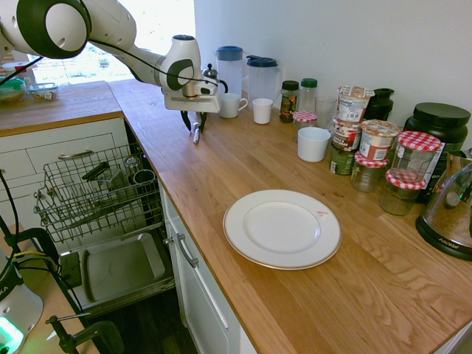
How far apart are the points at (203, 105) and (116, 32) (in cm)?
42.4
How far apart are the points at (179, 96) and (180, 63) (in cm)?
17.8
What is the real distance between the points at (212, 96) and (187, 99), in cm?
9.7
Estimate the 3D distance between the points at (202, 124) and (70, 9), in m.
0.629
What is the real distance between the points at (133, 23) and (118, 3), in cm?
4.6
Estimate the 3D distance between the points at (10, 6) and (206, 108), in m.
0.617
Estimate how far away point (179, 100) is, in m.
0.999
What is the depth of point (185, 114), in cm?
104.7
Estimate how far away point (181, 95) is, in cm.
98.3
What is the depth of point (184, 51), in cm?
83.4
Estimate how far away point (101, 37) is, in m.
0.598
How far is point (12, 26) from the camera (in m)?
0.450
